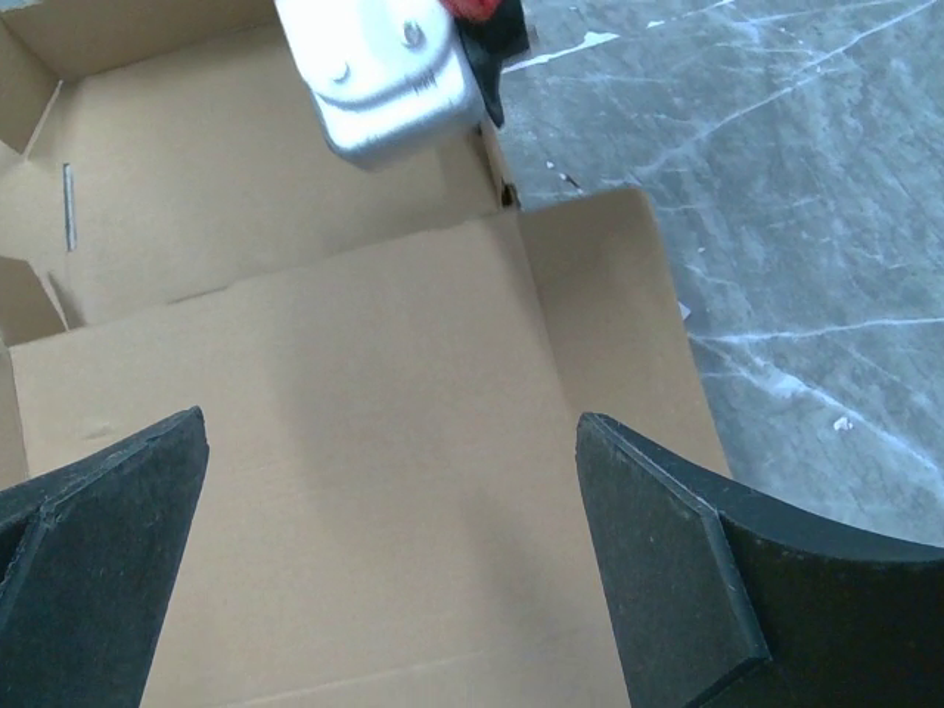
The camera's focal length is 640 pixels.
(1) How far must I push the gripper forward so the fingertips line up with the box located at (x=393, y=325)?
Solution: ~11.5cm
